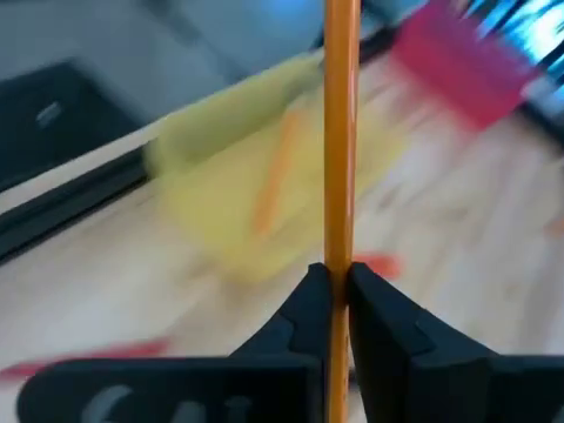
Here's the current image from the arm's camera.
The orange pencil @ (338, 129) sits 8.7 cm from the camera.
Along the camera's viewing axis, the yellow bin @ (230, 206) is 30.9 cm out.
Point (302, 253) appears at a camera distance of 31.2 cm.
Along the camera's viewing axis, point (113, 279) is 25.2 cm out.
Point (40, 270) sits 24.0 cm from the camera.
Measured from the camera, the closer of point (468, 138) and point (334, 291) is point (334, 291).
